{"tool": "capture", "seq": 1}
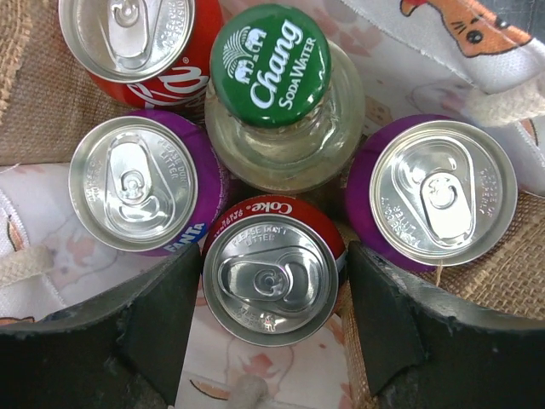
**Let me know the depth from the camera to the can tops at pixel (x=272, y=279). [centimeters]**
roughly 11.8 cm

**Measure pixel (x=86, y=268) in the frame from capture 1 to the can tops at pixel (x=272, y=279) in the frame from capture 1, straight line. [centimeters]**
roughly 8.1 cm

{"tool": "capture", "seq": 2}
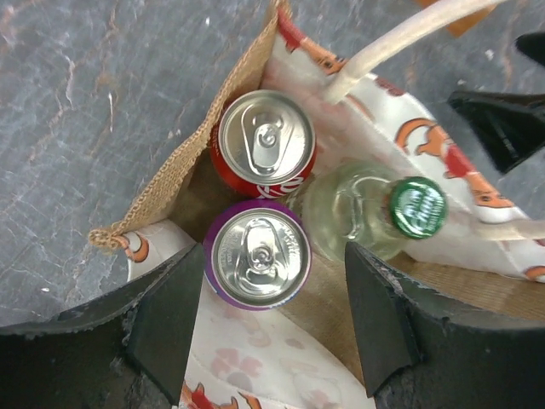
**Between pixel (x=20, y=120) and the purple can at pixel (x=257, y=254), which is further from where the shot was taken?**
pixel (x=20, y=120)

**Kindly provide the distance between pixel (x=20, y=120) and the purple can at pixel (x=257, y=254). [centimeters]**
roughly 24.0 cm

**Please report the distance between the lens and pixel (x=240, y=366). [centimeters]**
roughly 18.3 cm

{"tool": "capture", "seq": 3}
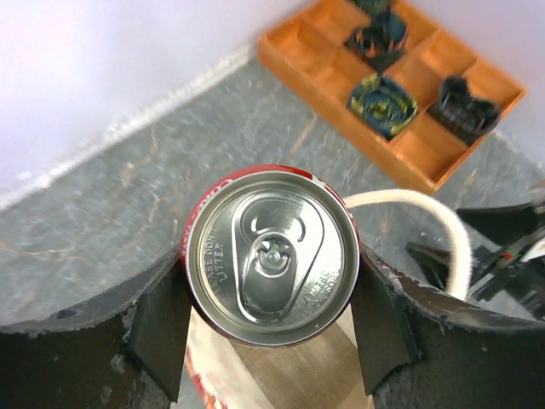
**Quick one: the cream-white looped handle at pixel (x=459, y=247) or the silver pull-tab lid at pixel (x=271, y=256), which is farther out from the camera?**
the cream-white looped handle

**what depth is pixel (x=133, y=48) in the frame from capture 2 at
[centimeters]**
roughly 28.7 cm

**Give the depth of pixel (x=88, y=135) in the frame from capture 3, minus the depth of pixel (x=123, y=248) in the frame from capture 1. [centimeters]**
30.3 cm

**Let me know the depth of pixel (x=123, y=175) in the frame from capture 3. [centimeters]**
roughly 44.7 cm

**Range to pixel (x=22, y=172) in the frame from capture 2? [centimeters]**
roughly 26.8 cm

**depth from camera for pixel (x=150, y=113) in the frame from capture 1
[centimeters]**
roughly 13.4 cm

